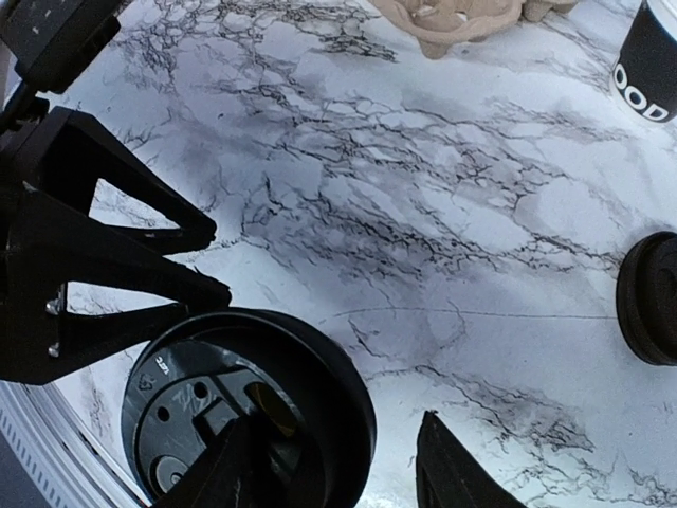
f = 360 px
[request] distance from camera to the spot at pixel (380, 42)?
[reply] 25.9cm.
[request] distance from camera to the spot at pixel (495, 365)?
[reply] 19.3cm.
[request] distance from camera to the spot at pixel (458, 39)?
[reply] 19.9cm.
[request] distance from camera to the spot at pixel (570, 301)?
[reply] 19.2cm.
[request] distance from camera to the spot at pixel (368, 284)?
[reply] 21.9cm.
